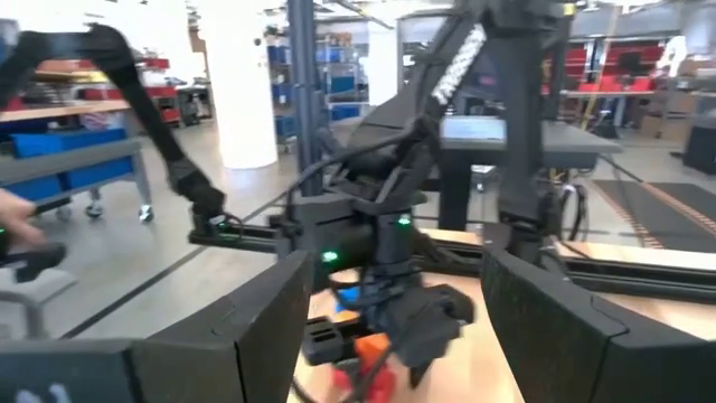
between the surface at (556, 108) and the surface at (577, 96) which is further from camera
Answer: the surface at (577, 96)
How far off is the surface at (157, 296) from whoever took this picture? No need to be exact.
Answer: 2.0 m
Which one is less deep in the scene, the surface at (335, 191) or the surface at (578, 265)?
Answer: the surface at (335, 191)
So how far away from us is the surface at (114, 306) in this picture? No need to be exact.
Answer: 1.9 m
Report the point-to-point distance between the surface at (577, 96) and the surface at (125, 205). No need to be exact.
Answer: 5.2 m
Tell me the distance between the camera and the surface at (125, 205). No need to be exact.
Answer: 3.3 m
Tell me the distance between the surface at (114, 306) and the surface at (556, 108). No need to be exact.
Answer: 2.3 m
